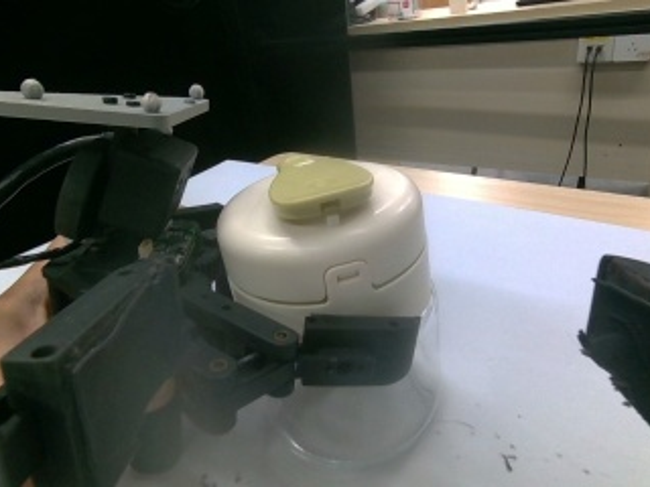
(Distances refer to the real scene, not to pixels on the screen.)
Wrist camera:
Going straight from the spot at 614,414 to the spot at 139,35 covers 928 mm.
The spot at 614,414 is at a depth of 190 mm.
Seen from the camera, the spot at 498,234 lies at a depth of 335 mm.
Judging by eye, the spot at 358,382 is 141 mm from the camera.
